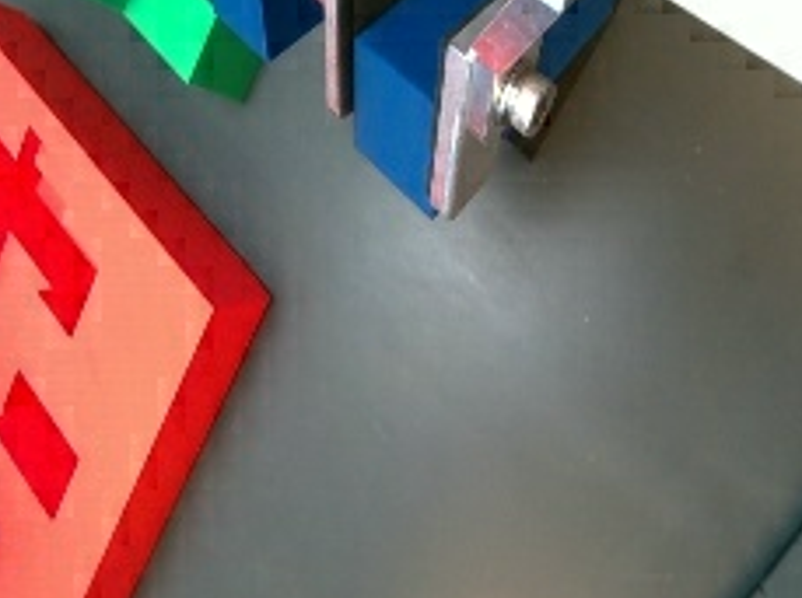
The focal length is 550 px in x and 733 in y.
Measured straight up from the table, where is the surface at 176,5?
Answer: 1.8 in
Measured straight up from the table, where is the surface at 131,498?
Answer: 2.0 in
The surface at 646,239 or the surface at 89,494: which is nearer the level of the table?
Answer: the surface at 646,239
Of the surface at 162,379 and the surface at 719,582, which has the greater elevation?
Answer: the surface at 162,379
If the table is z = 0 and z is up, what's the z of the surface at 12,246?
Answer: 1.7 in
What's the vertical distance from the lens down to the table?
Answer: 10.1 in
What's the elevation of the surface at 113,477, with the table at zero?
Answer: 2.1 in
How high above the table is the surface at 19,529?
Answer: 2.1 in
